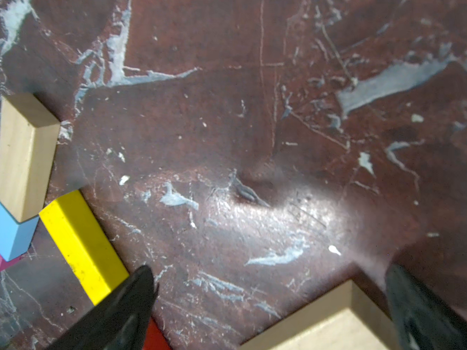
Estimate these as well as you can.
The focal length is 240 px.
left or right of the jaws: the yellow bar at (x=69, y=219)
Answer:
That's left.
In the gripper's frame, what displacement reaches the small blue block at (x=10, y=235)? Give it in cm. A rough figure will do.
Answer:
Move the gripper 20 centimetres left, 6 centimetres down and 7 centimetres forward.
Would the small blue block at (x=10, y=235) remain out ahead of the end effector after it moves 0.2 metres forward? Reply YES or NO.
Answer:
NO
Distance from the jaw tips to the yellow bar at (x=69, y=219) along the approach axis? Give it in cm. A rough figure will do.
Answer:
Roughly 5 centimetres.
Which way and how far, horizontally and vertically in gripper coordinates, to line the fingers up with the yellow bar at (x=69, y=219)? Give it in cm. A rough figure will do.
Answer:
The in-plane displacement from the gripper axis to the yellow bar at (x=69, y=219) amounts to 13 centimetres left and 2 centimetres down.
